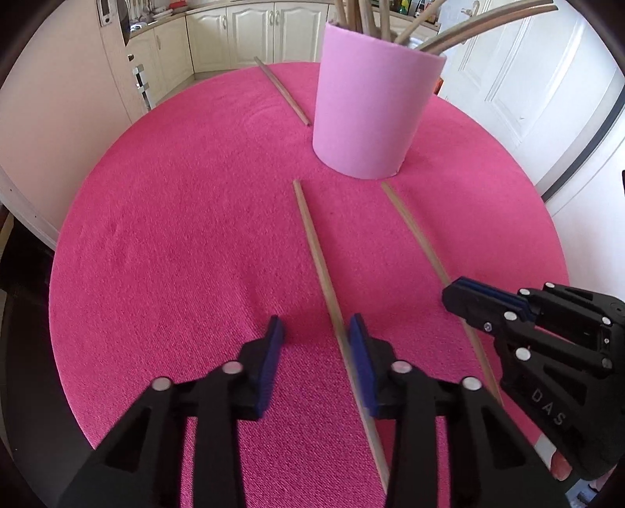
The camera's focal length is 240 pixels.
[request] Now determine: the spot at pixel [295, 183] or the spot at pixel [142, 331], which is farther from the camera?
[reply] The spot at pixel [295, 183]
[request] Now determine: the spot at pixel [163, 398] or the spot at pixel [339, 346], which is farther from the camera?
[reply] The spot at pixel [339, 346]
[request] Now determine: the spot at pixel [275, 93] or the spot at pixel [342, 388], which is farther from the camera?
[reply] The spot at pixel [275, 93]
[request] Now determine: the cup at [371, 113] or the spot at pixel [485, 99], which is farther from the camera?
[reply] The spot at pixel [485, 99]
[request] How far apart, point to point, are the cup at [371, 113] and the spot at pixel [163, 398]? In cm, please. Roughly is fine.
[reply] 17 centimeters
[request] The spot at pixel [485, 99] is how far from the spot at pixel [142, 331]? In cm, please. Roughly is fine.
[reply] 87 centimeters
